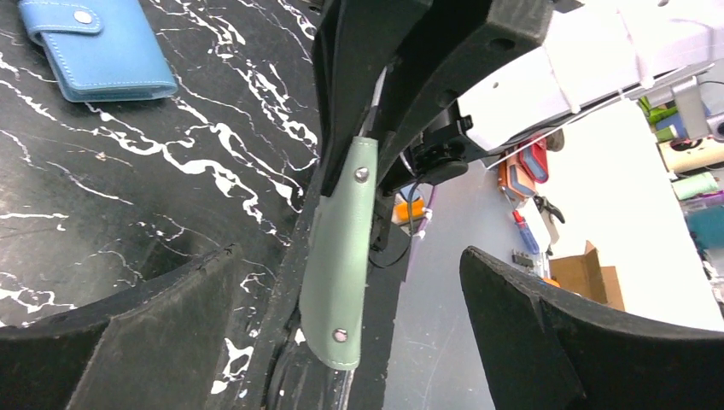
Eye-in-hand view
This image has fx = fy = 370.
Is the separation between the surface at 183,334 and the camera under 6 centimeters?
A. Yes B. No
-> B
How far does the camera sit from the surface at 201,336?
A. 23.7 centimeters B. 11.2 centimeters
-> B
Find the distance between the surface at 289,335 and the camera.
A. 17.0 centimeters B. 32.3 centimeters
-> B
